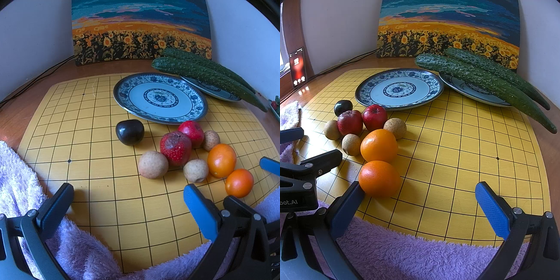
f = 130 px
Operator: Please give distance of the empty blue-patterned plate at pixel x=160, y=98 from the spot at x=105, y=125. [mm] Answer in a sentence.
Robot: That's roughly 99mm.
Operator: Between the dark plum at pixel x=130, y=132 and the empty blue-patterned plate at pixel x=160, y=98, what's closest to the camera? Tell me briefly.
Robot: Should be the dark plum.
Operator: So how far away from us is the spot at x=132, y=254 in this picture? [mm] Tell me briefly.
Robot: Looks like 74mm.
